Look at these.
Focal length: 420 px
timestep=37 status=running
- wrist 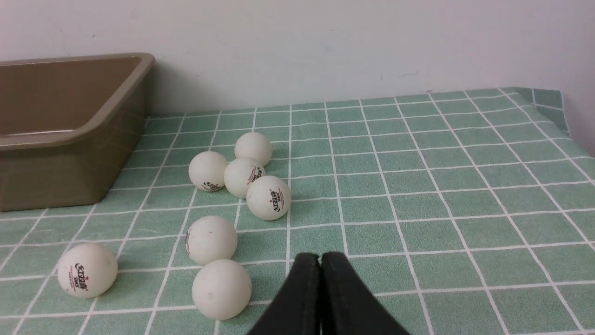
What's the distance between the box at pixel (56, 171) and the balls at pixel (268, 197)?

Approximately 19.9 centimetres.

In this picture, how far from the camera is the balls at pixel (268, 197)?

It's roughly 36.1 centimetres from the lens.

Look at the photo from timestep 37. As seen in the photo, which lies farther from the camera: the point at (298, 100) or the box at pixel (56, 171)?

The point at (298, 100), by depth.

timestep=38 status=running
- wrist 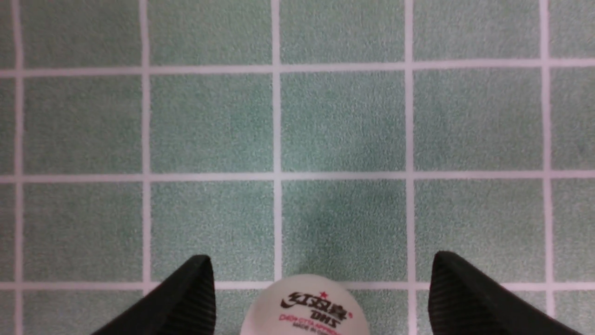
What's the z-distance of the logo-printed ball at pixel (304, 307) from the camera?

I'd estimate 11.8 centimetres.

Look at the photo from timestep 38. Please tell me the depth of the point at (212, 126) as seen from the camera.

The point at (212, 126) sits about 15.5 centimetres away.

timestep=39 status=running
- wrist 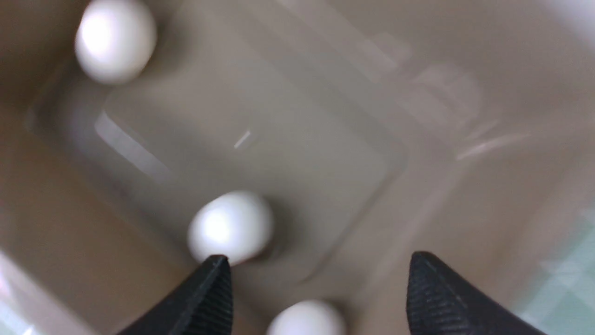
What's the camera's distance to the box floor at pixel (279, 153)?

The box floor at pixel (279, 153) sits about 26.0 centimetres away.

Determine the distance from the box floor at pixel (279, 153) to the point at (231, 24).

About 8.6 centimetres, straight-line.

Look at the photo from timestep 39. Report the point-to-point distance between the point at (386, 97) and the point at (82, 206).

Looks like 18.5 centimetres.

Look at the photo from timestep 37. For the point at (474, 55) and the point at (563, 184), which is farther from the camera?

It's the point at (474, 55).

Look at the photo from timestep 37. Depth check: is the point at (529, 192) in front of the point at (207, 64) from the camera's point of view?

Yes.

